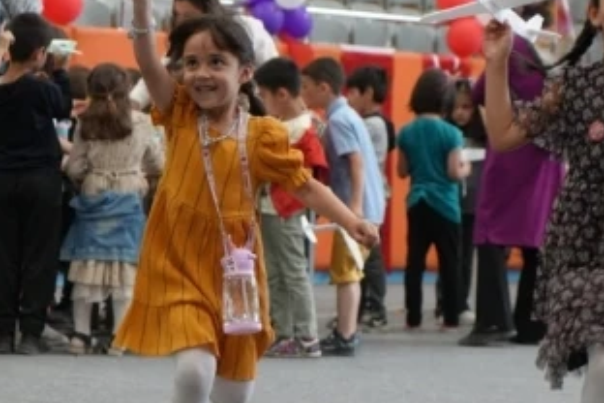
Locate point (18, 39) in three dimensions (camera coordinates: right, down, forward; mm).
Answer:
(-1207, -689, 8297)

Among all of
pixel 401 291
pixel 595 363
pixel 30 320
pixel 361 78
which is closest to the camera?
pixel 595 363

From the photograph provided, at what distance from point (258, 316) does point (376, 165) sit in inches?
206

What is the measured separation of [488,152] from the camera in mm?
9881

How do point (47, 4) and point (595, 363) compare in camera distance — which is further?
point (47, 4)

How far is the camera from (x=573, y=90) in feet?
15.3

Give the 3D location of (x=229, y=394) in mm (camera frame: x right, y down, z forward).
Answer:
(-181, 481, 4872)

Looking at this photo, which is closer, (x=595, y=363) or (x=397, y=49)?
(x=595, y=363)

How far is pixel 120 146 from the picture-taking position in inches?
338

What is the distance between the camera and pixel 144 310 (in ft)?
15.5

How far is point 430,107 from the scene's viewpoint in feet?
33.9

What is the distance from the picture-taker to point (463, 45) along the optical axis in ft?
44.7

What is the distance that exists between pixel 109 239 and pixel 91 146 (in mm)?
417

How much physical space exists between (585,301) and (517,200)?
488 cm

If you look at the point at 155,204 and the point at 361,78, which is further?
the point at 361,78

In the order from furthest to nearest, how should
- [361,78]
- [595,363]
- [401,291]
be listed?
[401,291], [361,78], [595,363]

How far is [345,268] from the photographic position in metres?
9.04

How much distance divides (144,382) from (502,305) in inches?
113

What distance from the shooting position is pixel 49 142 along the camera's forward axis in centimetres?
836

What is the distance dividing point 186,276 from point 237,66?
1.76ft

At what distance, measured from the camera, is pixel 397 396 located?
24.3ft

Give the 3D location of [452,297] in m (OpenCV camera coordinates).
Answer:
(0.84, 0.53, 10.84)

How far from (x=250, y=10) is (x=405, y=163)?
2246 mm
